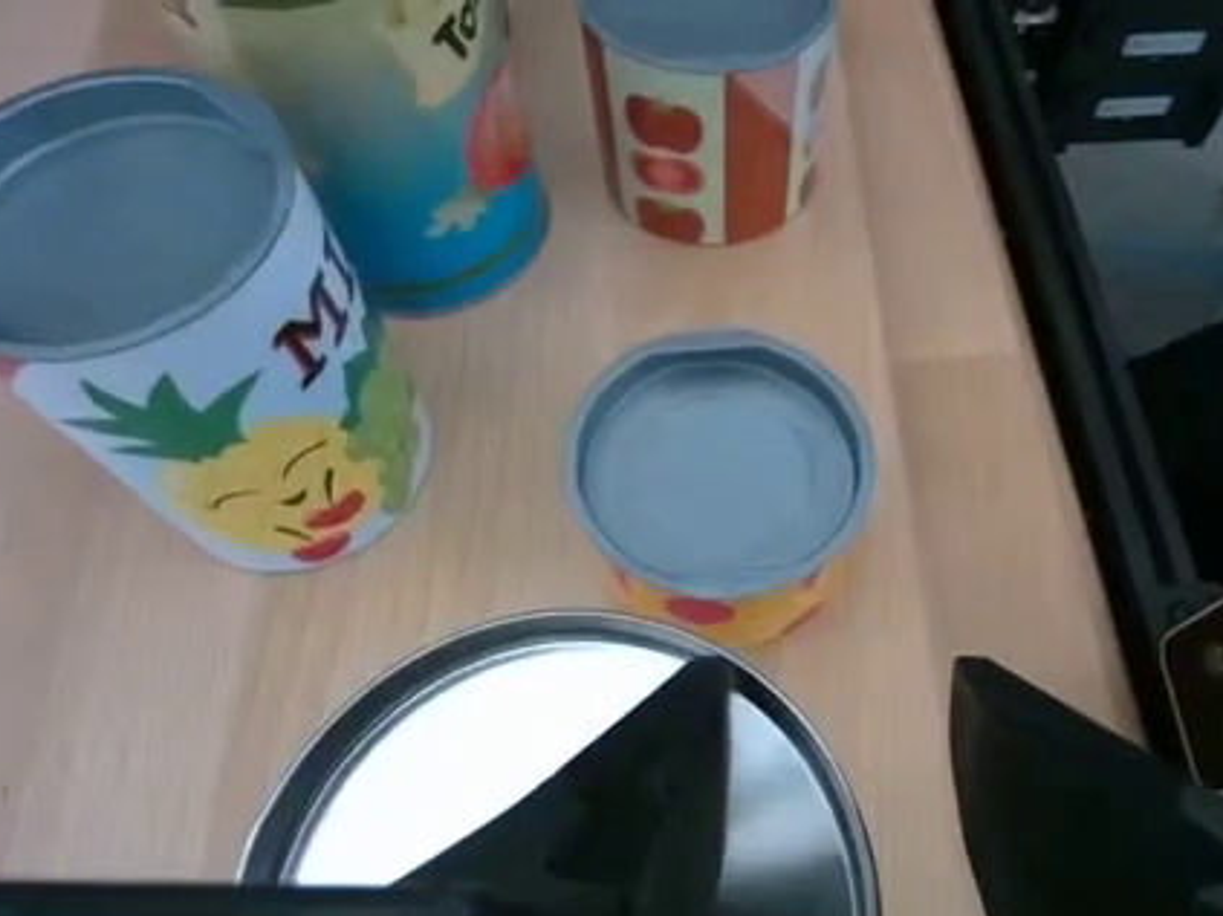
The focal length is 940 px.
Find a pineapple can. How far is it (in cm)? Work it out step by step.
Location: (114, 249)
Endpoints: (77, 444), (299, 173)
Span in the image = sqrt((299 - 77)^2 + (444 - 173)^2) = 350 px
True span: about 6.1 cm
Distance = focal length * true span / span in the image = 940 * 6.1 / 350 = 16.4 cm
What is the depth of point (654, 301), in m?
0.26
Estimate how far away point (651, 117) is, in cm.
22.6
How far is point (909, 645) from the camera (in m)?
0.21
